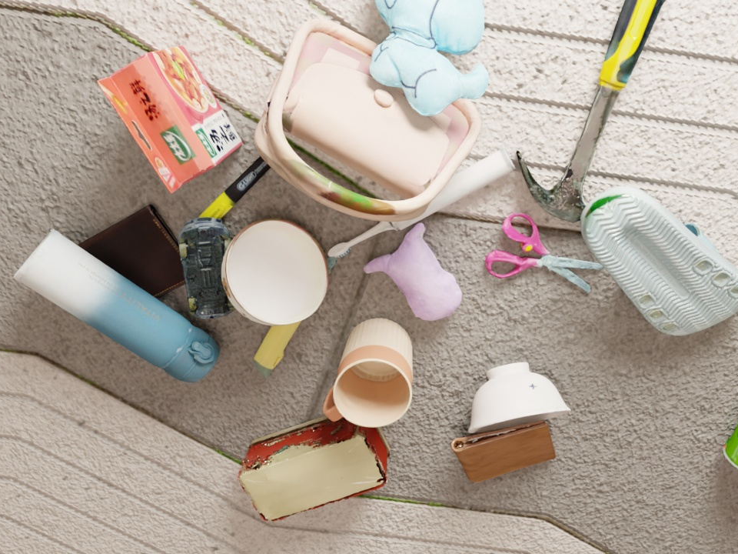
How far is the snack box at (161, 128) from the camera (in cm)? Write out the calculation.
Opposite edges: (136, 59), (207, 170)
Actual span parallel to the image plane: about 12.5 cm
Apparent span = sqrt((207 - 136)^2 + (170 - 59)^2) = 132 px
Focal length: about 710 px
Depth = focal length * actual span / apparent span = 710 * 12.5 / 132 = 67.2 cm
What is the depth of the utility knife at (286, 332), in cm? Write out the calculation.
Opposite edges: (328, 256), (262, 373)
Actual span parallel to the image plane: about 15.3 cm
Apparent span = sqrt((328 - 262)^2 + (373 - 256)^2) = 134 px
Depth = focal length * actual span / apparent span = 710 * 15.3 / 134 = 81.1 cm
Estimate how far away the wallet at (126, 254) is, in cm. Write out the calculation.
Opposite edges: (118, 221), (160, 296)
Actual span parallel to the image plane: about 9.5 cm
Apparent span = sqrt((160 - 118)^2 + (296 - 221)^2) = 86 px
Depth = focal length * actual span / apparent span = 710 * 9.5 / 86 = 78.4 cm
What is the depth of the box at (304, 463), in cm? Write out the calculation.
Opposite edges: (241, 485), (385, 441)
Actual span parallel to the image plane: about 18.2 cm
Apparent span = sqrt((385 - 241)^2 + (485 - 441)^2) = 151 px
Depth = focal length * actual span / apparent span = 710 * 18.2 / 151 = 85.6 cm
